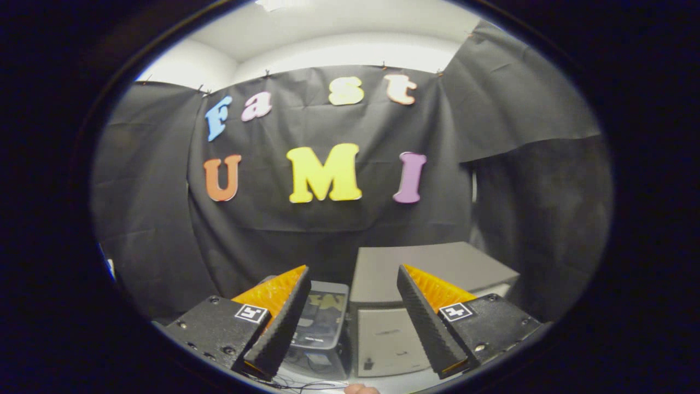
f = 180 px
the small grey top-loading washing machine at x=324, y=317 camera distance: 0.447 m
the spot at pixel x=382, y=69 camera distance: 0.775 m
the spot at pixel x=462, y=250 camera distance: 0.480 m
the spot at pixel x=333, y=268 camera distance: 0.912 m
